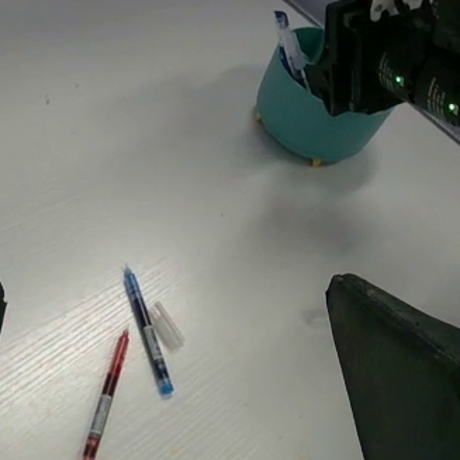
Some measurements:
If you convert top-origin pixel y to y-up coordinates using y' = height - y, which has the larger y', the red pen @ 101,414 or the blue pen @ 132,287? Answer: the blue pen
To get the blue pen @ 132,287 out of the picture by the longest sideways route, do I slide it left or right? Answer: right
